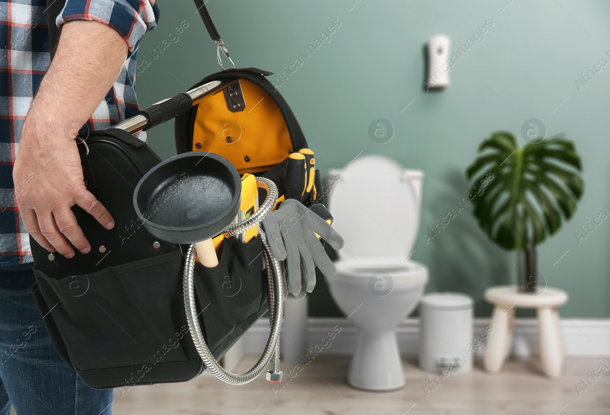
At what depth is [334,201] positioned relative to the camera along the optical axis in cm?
188

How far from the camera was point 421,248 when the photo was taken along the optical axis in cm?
202

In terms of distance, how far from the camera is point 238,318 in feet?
1.62

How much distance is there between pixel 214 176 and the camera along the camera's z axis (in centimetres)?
40

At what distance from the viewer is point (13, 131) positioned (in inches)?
21.1

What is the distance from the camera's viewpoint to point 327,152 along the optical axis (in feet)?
6.56

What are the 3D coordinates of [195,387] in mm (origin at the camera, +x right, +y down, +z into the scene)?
(-405, 668, 1631)

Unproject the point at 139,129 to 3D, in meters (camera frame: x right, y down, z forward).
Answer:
(-0.18, -0.08, 0.47)

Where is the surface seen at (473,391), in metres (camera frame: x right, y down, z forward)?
(0.61, 0.67, 1.60)

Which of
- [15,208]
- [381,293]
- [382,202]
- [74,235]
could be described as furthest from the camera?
[382,202]

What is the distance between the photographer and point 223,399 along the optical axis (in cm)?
154

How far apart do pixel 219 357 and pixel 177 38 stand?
174cm

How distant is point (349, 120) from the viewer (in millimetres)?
1982

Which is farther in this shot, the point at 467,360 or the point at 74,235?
the point at 467,360

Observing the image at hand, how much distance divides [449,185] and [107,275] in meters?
1.79

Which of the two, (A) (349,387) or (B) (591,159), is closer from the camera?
(A) (349,387)

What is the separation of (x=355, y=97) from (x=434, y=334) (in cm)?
107

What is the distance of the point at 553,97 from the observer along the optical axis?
77.1 inches

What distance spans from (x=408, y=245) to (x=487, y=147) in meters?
0.55

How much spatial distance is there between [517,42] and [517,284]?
1.06m

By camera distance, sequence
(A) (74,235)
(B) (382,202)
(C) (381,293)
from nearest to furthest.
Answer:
(A) (74,235), (C) (381,293), (B) (382,202)

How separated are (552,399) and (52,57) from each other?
174cm

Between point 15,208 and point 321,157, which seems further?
point 321,157
